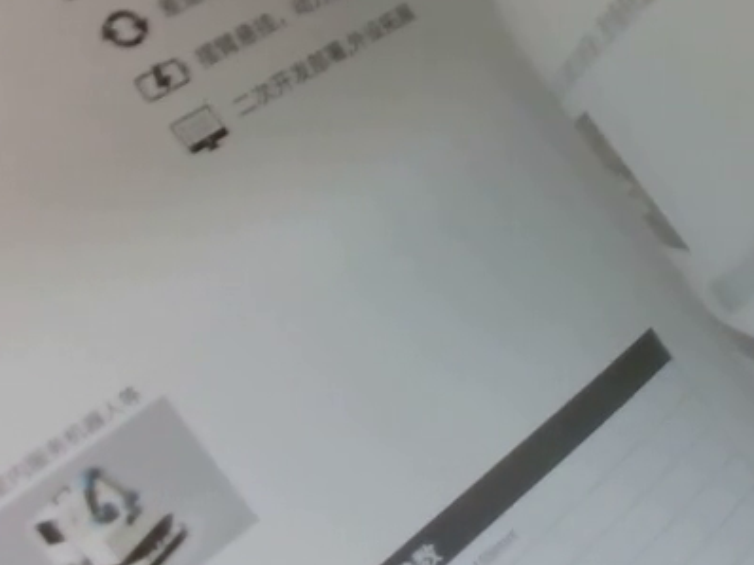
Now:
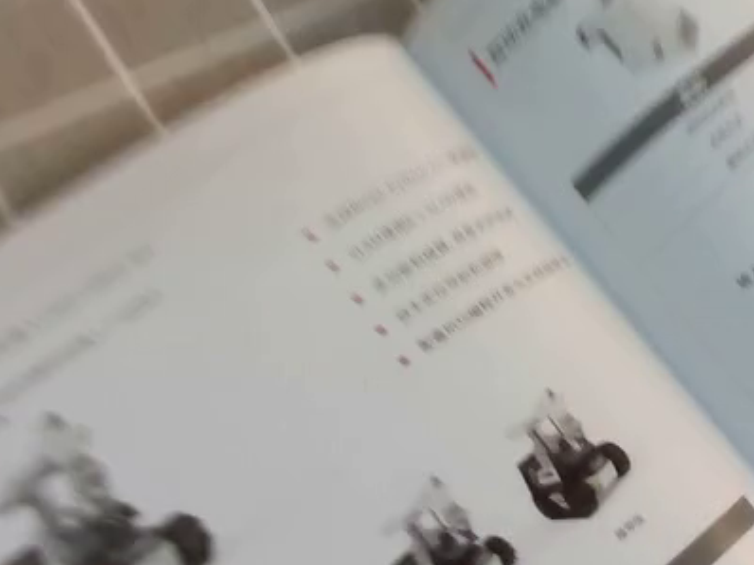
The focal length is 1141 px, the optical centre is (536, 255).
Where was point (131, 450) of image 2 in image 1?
out of view
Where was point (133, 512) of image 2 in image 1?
out of view
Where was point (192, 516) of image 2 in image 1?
out of view
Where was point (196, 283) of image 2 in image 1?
out of view
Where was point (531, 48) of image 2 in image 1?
out of view
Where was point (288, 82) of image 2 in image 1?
out of view
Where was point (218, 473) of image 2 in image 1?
out of view
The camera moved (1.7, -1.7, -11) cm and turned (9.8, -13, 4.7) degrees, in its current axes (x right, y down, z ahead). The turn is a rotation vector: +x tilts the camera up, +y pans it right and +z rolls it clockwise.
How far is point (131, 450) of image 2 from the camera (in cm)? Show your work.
In image 1: out of view, so can't triangulate
Estimated depth ≈ 30.9 cm
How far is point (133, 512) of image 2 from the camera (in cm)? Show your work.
In image 1: out of view, so can't triangulate
Estimated depth ≈ 30.4 cm
